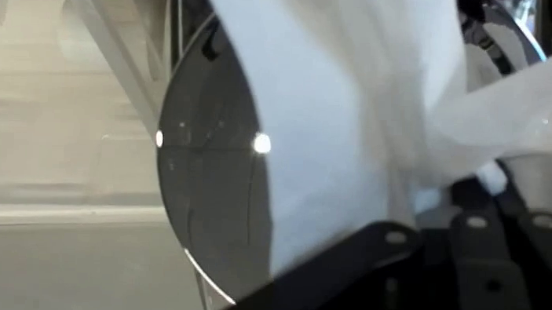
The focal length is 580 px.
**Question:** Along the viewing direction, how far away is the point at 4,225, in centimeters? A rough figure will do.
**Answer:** 40 cm

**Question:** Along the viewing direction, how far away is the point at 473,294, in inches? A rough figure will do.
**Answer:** 4 in

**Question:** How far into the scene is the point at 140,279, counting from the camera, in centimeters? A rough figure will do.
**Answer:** 38 cm

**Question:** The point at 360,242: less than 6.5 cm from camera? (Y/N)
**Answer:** N

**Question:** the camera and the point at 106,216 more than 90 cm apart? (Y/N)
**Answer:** N

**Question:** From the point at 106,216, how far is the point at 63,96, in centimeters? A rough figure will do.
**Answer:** 9 cm

